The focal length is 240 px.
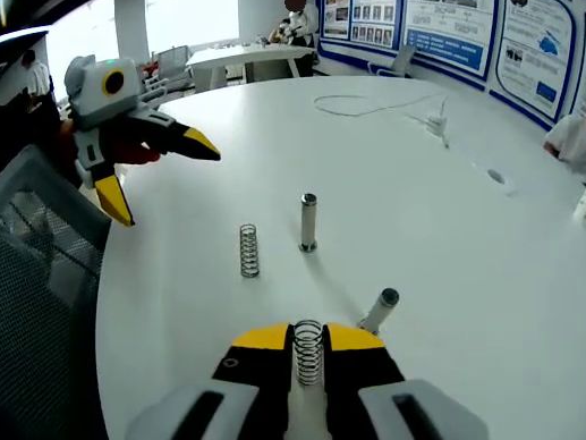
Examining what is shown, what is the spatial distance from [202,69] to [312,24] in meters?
1.301

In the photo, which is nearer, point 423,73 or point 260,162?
point 260,162

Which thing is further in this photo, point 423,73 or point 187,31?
point 187,31

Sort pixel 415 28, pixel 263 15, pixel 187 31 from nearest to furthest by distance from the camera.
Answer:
pixel 415 28 < pixel 187 31 < pixel 263 15

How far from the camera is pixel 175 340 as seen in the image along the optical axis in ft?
0.509

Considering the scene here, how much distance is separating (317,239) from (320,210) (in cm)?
4.1

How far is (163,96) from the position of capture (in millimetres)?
1976

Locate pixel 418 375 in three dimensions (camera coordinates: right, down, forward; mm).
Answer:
(89, 116, 129)

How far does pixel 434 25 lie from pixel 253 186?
2719 millimetres

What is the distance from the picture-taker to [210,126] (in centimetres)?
43.6

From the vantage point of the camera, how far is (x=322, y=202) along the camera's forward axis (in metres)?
0.265

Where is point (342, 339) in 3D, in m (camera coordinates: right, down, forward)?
(0.019, 0.049, 0.086)

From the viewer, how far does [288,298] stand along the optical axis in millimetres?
184

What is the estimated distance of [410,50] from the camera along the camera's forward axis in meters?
1.792

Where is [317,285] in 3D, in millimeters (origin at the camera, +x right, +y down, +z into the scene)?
(20, 54, 192)

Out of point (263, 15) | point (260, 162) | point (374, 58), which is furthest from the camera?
point (263, 15)

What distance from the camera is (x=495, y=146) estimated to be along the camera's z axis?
0.400m

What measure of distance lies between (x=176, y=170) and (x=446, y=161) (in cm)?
43.5

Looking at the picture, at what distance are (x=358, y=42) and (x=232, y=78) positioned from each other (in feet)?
7.688

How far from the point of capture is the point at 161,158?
0.355 metres

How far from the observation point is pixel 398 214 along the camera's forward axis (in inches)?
9.71

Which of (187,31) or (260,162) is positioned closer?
(260,162)

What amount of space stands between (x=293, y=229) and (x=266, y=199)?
5.6 centimetres
